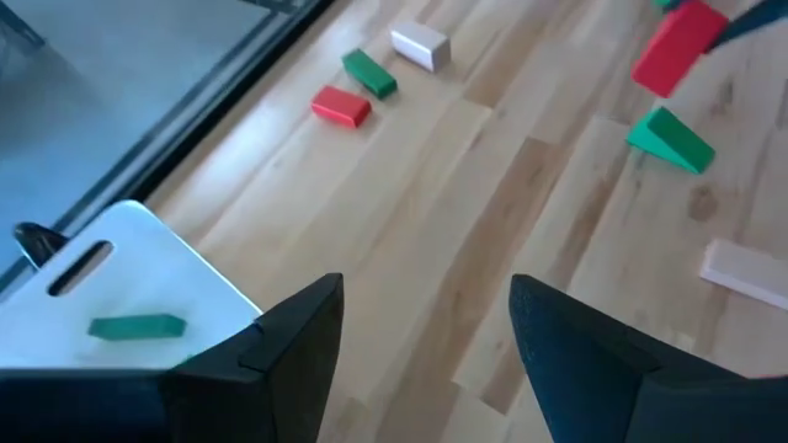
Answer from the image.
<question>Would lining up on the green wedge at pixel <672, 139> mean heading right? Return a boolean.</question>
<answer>True</answer>
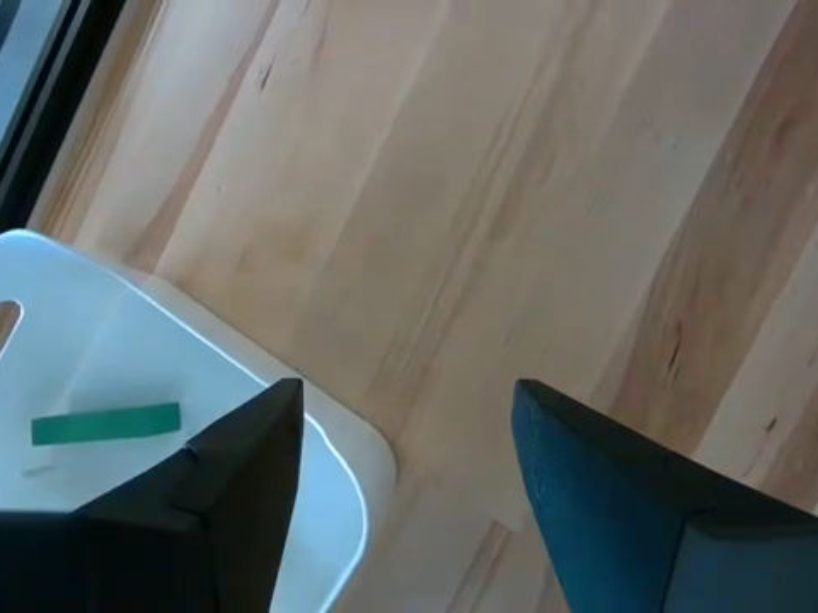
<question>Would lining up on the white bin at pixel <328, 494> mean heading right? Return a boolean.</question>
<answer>False</answer>
